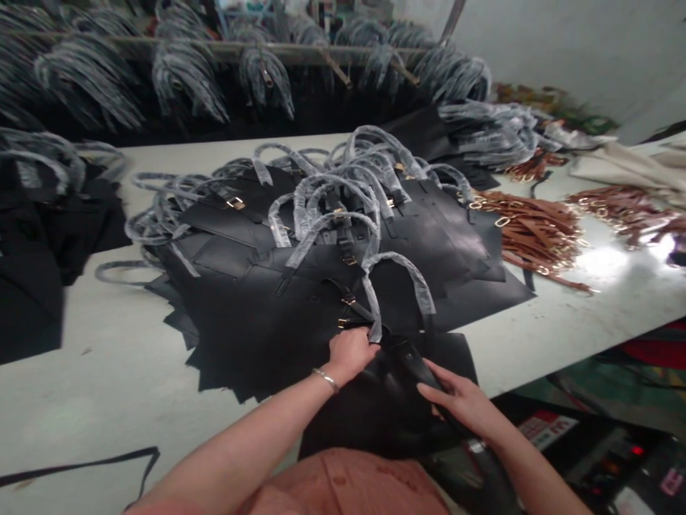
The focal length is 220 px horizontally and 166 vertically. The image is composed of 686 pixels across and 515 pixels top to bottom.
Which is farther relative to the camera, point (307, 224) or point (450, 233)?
point (450, 233)

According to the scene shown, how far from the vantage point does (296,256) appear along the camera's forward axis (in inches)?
19.48

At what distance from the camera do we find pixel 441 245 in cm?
58.2

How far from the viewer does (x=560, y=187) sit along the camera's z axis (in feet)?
2.80

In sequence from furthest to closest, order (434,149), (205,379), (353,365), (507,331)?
(434,149), (507,331), (205,379), (353,365)

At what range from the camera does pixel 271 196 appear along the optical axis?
1.947ft

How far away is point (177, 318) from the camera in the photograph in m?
0.48

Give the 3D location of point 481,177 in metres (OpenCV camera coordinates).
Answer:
(0.510, -0.390, 0.819)

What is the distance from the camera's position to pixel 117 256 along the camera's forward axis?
0.54 m

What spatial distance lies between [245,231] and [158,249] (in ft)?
0.65

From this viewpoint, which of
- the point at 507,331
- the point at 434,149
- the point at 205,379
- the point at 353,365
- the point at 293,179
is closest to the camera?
the point at 353,365

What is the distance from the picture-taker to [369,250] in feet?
1.68

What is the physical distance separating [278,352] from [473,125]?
3.386ft

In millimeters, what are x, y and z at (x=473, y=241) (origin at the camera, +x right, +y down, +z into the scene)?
(371, -58, 626)

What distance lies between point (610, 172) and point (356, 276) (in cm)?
120.6

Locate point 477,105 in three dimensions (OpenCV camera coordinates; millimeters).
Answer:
(447, -671, 746)

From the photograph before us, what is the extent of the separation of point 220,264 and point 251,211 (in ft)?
0.59

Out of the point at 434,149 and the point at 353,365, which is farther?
the point at 434,149

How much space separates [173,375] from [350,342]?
33.9cm

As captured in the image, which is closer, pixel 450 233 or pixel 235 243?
pixel 235 243

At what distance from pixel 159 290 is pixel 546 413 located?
1.31 meters

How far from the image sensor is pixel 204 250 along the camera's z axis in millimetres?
497

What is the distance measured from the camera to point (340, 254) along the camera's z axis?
52.6cm
